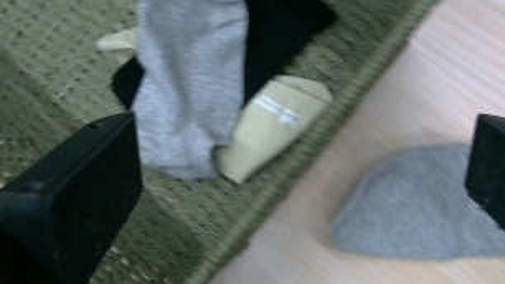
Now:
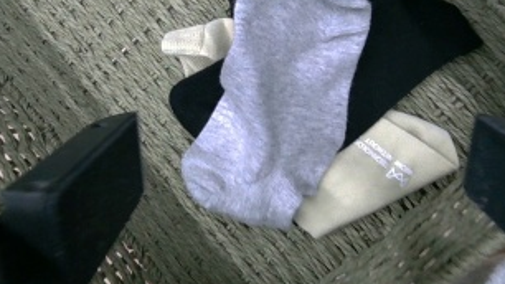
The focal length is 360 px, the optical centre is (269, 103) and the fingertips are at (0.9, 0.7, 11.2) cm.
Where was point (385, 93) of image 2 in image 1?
[270, 62]
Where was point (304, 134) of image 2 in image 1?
[209, 95]
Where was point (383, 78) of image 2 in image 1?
[268, 51]
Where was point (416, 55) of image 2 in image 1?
[290, 32]
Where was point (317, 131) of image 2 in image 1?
[220, 92]
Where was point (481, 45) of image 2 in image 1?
[338, 19]
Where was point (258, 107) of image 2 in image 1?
[166, 72]
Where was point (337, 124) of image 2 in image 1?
[235, 86]
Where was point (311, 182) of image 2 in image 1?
[223, 134]
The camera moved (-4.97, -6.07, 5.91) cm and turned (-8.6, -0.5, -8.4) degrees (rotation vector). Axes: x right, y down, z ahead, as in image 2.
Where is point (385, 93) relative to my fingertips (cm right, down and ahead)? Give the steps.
In image 1: (270, 62)
Lens distortion: small
Without the rotation = (270, 62) rotated by (8.6, 0.5, 8.4) degrees = (283, 7)
Shift in x = 283 - 385 = -102 px
Pixels from centre = 283 - 269 = 14 px
Depth = (focal length * move right - pixels from centre * move ahead) / shift = (360 * (-4.97) - 14 * 5.91) / (-102) = (-1789.2 - 82.74) / (-102) = -1871.94 / (-102) = 18.4 cm
Right of the camera = (x - centre x) * depth / focal length = (385 - 269) * 18.4 / 360 = 5.9 cm
Down from the camera = (y - centre y) * depth / focal length = (93 - 103) * 18.4 / 360 = -0.5 cm
From the fingertips = (right, down, depth) - fingertips = (5.9, -0.5, 18.4) - (0.9, 0.7, 11.2) = (5.0, -1.2, 7.2) cm
Between the fingers? no
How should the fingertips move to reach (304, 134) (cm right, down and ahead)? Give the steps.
In image 1: (209, 95)
Lens distortion: small
Without the rotation = (209, 95) rotated by (8.6, 0.5, 8.4) degrees = (217, 32)
Shift in y = 32 - 134 = -102 px
Pixels from centre = 32 - 103 = -71 px
Depth = (focal length * move down - pixels from centre * move ahead) / shift = (360 * (-6.07) - (-71) * 5.91) / (-102) = (-2185.2 - (-419.61)) / (-102) = -1765.59 / (-102) = 17.3 cm
Right of the camera = (x - centre x) * depth / focal length = (304 - 269) * 17.3 / 360 = 1.7 cm
Down from the camera = (y - centre y) * depth / focal length = (134 - 103) * 17.3 / 360 = 1.5 cm
From the fingertips = (right, down, depth) - fingertips = (1.7, 1.5, 17.3) - (0.9, 0.7, 11.2) = (0.8, 0.8, 6.1) cm
Between the fingers? no
